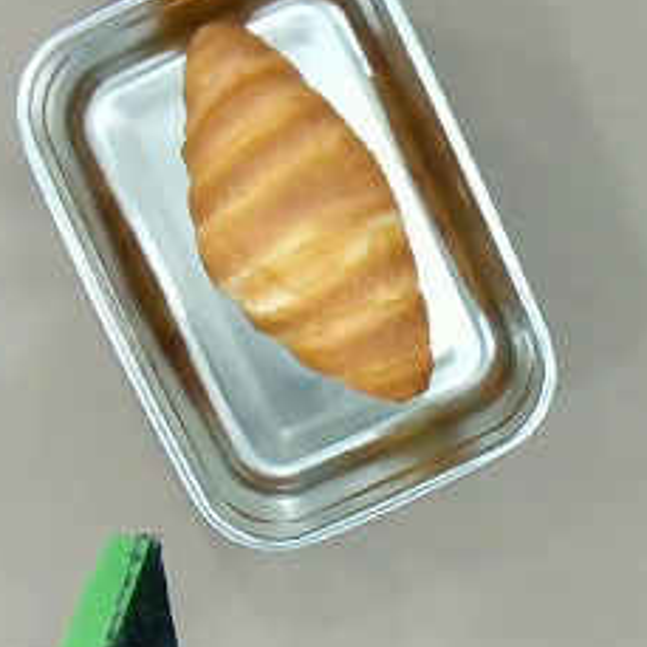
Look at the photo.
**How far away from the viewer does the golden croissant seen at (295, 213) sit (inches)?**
12.9

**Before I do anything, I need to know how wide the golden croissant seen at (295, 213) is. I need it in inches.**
2.6

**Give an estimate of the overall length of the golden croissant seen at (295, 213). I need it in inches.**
4.9

